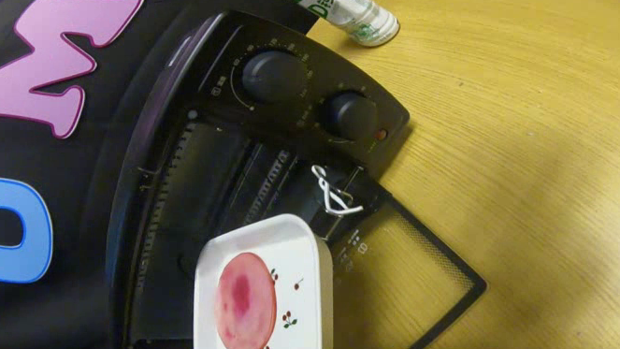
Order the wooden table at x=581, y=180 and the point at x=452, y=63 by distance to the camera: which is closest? wooden table at x=581, y=180
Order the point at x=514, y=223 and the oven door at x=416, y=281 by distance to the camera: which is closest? point at x=514, y=223
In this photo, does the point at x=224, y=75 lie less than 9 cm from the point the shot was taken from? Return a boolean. false
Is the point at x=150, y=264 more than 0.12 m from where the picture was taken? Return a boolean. true
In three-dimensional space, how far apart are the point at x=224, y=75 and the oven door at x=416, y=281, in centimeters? 21.5
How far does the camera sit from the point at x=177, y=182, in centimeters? 18.7
